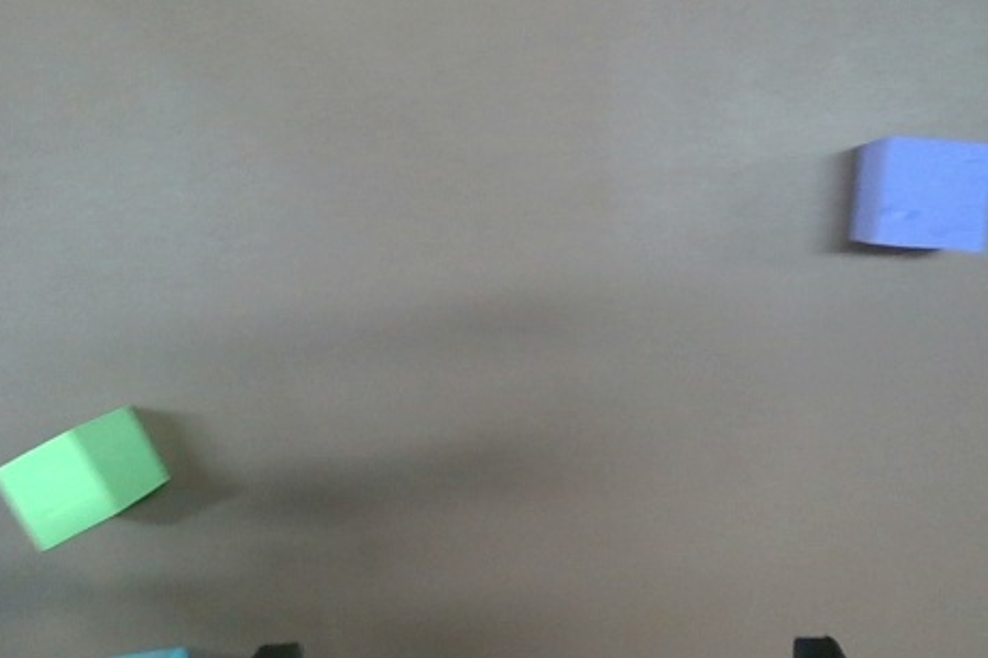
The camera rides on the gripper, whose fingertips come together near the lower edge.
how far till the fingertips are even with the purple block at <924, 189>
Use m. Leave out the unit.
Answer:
0.301
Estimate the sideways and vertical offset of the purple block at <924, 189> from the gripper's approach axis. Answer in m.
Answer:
0.187 right / 0.112 up
